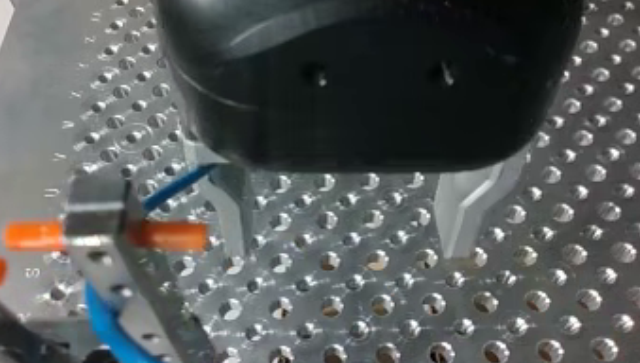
Is the spot at (63, 2) at less than 20 centimetres from the camera? Return a boolean. False
Is the spot at (8, 142) in front of the spot at (584, 316), as seen from the camera? Return a boolean. False
Measure the spot at (8, 142) to the spot at (584, 316), straight line. No need to be exact. Say it as you would aloud. Twenty-seven centimetres.
Depth order question: does the spot at (627, 184) come after the spot at (393, 343) going away from the camera? Return a boolean. True
If I'm looking through this camera, how far away is the spot at (272, 227)? No need to be exact. Say it as you would aloud. Twenty-five centimetres.
